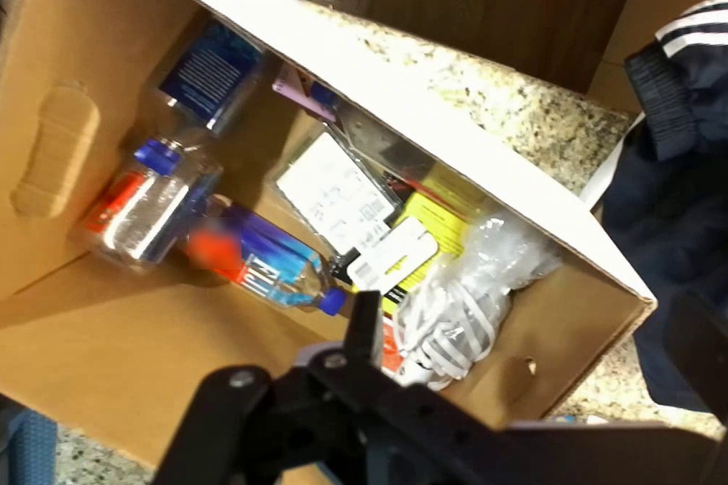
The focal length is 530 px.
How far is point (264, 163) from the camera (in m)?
0.557
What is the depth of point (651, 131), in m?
0.445
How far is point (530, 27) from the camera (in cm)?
128.4
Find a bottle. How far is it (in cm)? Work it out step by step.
Pixel: (236, 245)
Opposite edges: (196, 224), (345, 299)
Span in pixels = √((345 − 196)² + (299 − 224)²) = 167 px
True span ≈ 16.8 cm
Depth = focal length × true span / span in pixels = 530 × 16.8 / 167 = 53.3 cm
